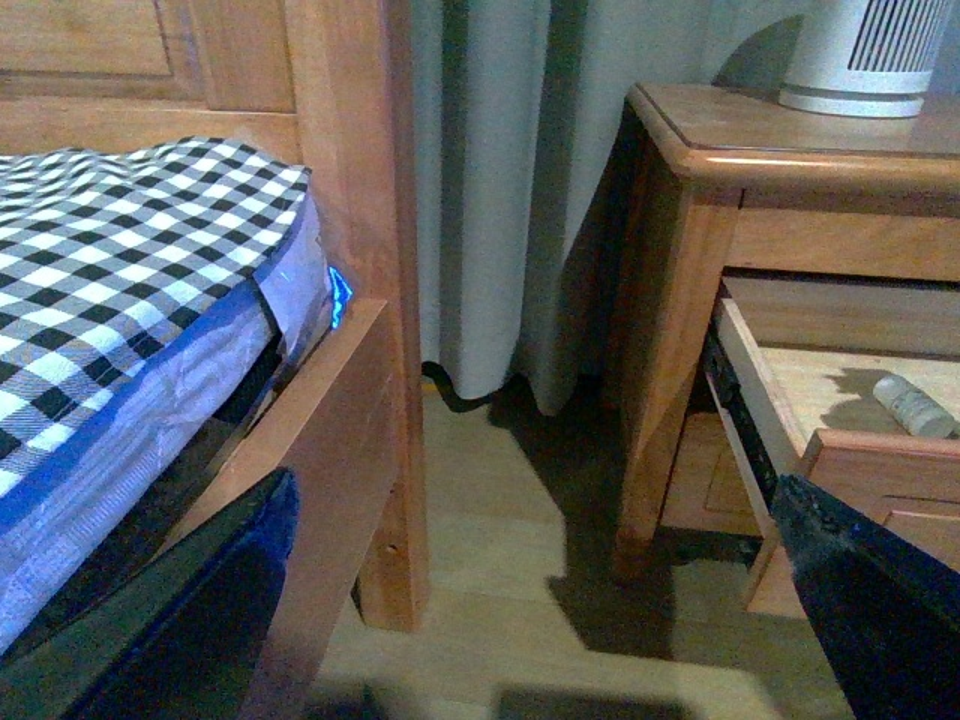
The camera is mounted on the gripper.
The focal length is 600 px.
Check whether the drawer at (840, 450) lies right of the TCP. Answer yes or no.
Yes
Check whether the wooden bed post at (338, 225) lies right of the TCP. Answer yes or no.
No
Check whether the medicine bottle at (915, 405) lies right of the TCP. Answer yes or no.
Yes
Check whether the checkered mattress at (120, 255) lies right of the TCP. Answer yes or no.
No
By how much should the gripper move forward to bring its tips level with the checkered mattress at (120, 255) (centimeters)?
Around 16.2 cm to go.
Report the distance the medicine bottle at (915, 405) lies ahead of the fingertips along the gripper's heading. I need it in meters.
0.236 m more.
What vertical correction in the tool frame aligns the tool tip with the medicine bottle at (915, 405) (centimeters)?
It's 13.9 cm down in the gripper's frame.
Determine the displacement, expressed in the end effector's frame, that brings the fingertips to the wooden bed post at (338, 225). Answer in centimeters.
It's 10.1 cm left, 4.5 cm down and 30.8 cm forward.
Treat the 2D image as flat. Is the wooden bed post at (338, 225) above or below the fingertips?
The wooden bed post at (338, 225) appears above the fingertips in the 2D image.
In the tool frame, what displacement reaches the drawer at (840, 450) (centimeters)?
In the gripper's own frame, the offset from the fingertips to the drawer at (840, 450) is 15.4 cm right, 9.7 cm down and 13.6 cm forward.
